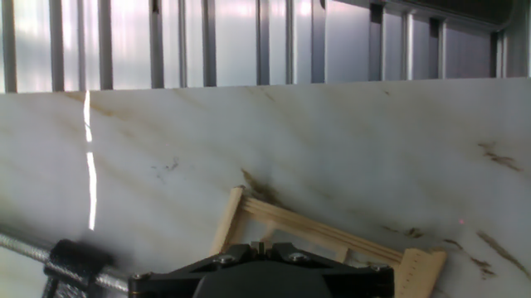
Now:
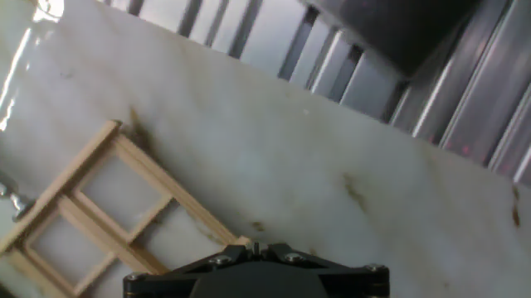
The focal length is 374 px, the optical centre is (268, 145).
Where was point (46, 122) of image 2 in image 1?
[169, 218]
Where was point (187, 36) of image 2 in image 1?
[267, 83]
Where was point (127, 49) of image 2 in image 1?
[217, 118]
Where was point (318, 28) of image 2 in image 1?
[388, 20]
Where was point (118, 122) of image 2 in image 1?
[242, 187]
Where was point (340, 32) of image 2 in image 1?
[411, 13]
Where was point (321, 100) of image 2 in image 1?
[423, 83]
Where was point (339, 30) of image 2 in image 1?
[410, 12]
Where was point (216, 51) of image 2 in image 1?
[298, 85]
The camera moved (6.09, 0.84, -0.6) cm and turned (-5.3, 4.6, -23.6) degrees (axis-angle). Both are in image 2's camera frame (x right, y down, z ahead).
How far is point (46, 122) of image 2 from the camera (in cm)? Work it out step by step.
Match in image 1: (169, 218)
Lens distortion: small
With the camera's turn undone = (169, 218) rotated by (5.3, -4.6, 23.6) degrees = (123, 133)
Parallax in x = 123 - 46 = 77 px
Pixels from centre = 123 - 268 = -145 px
Depth = (focal length · move right - pixels from centre · move ahead) / parallax = (374 · 6.09 - (-145) · (-0.6)) / 77 = (2277.66 - 87) / 77 = 2190.66 / 77 = 28.5 cm
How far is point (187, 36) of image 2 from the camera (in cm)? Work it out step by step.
Match in image 1: (267, 83)
Lens distortion: small
With the camera's turn undone = (267, 83) rotated by (5.3, -4.6, 23.6) degrees = (270, 46)
Parallax in x = 270 - 187 = 83 px
Pixels from centre = 270 - 268 = 2 px
Depth = (focal length · move right - pixels from centre · move ahead) / parallax = (374 · 6.09 - 2 · (-0.6)) / 83 = (2277.66 - (-1.2)) / 83 = 2278.86 / 83 = 27.5 cm
